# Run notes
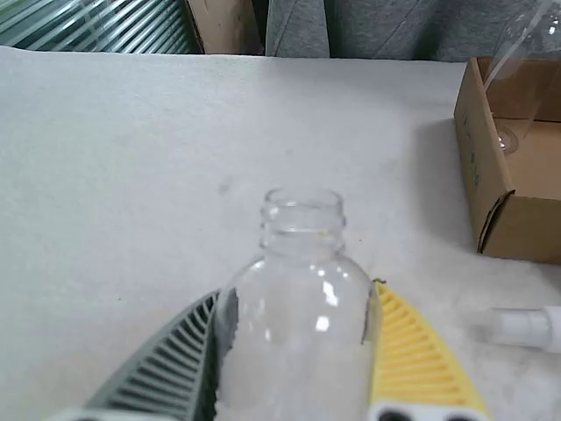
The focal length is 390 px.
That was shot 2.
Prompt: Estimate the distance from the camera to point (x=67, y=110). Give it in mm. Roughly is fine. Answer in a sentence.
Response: I'd say 428 mm.

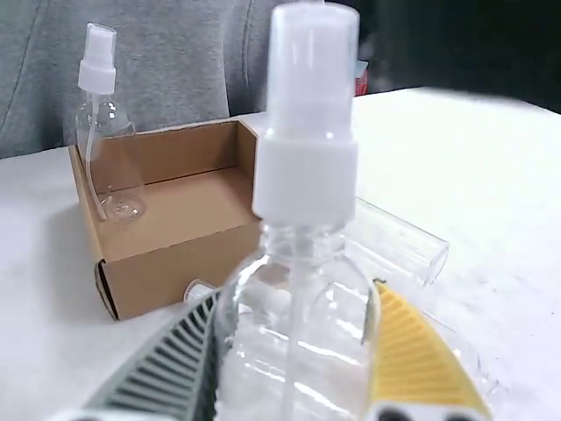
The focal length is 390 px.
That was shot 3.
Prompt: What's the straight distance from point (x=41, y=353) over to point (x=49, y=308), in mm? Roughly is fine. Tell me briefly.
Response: roughly 42 mm

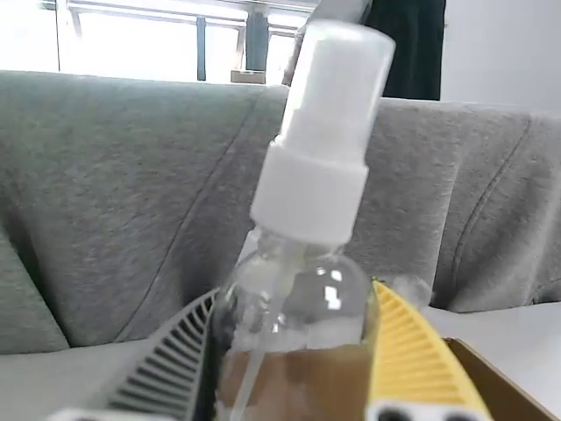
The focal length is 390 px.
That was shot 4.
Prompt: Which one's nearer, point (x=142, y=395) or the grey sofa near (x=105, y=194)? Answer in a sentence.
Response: Point (x=142, y=395) sits closer.

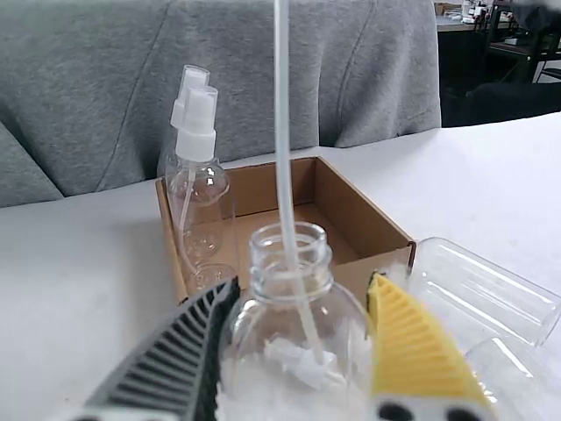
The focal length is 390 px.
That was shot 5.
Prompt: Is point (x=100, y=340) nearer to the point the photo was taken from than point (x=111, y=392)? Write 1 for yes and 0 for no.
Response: 0

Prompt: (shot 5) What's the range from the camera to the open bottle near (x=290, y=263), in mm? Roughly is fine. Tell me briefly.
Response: About 92 mm.

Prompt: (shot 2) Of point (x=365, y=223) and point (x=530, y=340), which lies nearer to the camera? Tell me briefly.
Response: Looks like point (x=530, y=340).

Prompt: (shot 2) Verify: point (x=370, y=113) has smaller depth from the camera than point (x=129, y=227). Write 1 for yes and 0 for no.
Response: 0

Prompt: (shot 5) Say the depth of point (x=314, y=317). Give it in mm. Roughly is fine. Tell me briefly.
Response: Depth: 94 mm.

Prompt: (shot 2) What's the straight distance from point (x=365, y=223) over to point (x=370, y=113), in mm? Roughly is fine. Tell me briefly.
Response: About 137 mm, straight-line.

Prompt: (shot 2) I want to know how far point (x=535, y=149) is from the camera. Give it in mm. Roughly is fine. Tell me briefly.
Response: Estimated at 321 mm.

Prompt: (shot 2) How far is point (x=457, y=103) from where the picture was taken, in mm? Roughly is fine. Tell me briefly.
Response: 345 mm.

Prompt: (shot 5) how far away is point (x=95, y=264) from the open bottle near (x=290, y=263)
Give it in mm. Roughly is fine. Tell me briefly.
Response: Approximately 276 mm.

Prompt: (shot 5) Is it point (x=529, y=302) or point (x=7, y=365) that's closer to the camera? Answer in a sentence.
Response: The closer one is point (x=7, y=365).

